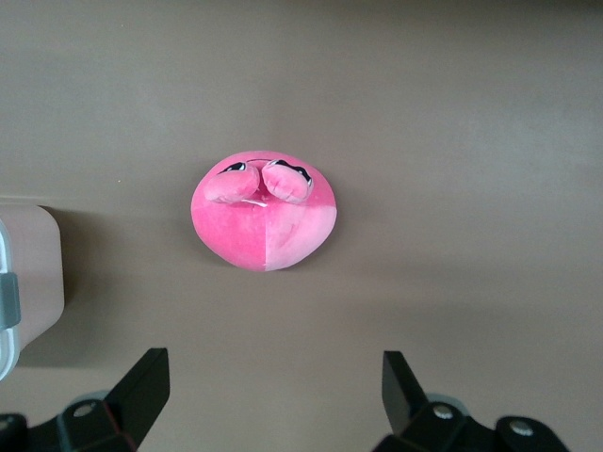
Input: Which direction, right or left, gets the toy located at (265, 211) over to the lid located at (9, 289)?
Output: left
Input: In image coordinates, must the toy located at (265, 211) move up or down to reach the lid located at (9, 289)?
Output: down
